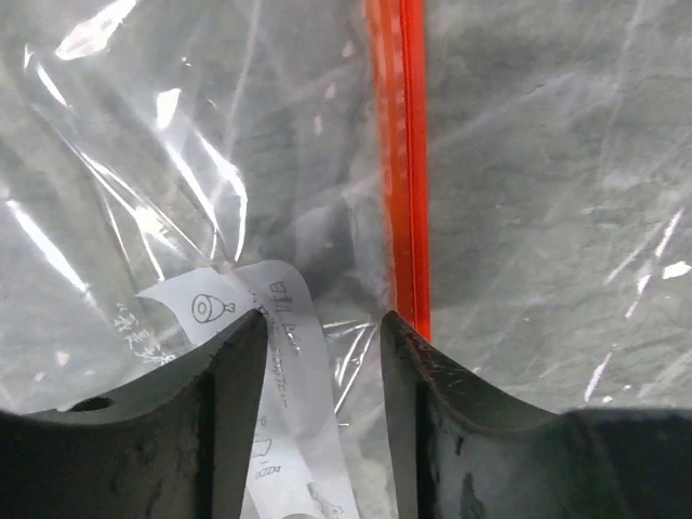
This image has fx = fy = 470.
(1) Which one is closer up, the spot at (x=606, y=413) or the spot at (x=47, y=256)?
Solution: The spot at (x=606, y=413)
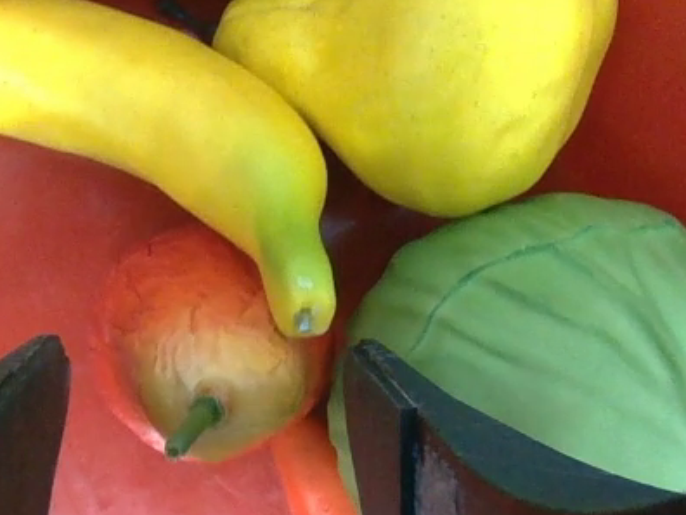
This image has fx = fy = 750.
(2) Which one is closer up, the spot at (x=174, y=493) or the spot at (x=201, y=262)?
Solution: The spot at (x=201, y=262)
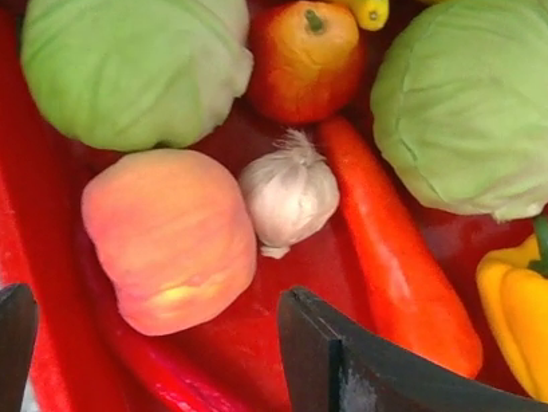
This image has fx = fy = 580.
(3) Which one is closer up, the spot at (x=85, y=211) or the spot at (x=353, y=400)?
Solution: The spot at (x=353, y=400)
